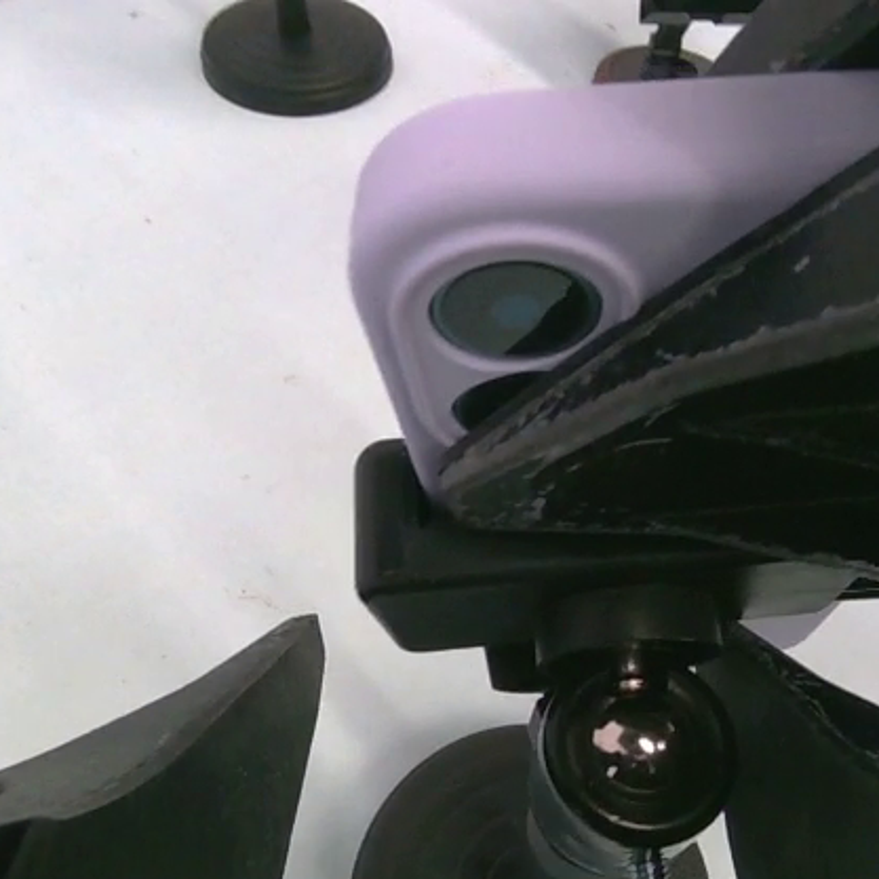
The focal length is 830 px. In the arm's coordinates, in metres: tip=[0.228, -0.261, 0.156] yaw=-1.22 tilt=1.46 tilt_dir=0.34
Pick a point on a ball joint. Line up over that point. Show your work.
Ball joint: at (622, 743)
Spot straight below the gripper: (509, 610)
Offset right in the image ~ 0.014 m
Offset up in the image ~ -0.031 m
Image right, in the arm's axes = (cos(yaw), sin(yaw)) = (cos(-1.22), sin(-1.22)) = (0.344, -0.939)
Image up, in the arm's axes = (-sin(yaw), cos(yaw)) = (0.939, 0.344)
Move = offset right * image right + offset up * image up = 0.014 * (0.344, -0.939) + (-0.031) * (0.939, 0.344) = (-0.024, -0.024) m
Goal = tip + move = (0.228, -0.261) + (-0.024, -0.024) = (0.204, -0.285) m
Length of the move = sqrt((-0.024)**2 + (-0.024)**2) = 0.034 m
Lined up already (within 0.02 m)? 0.034 >= 0.02, so no
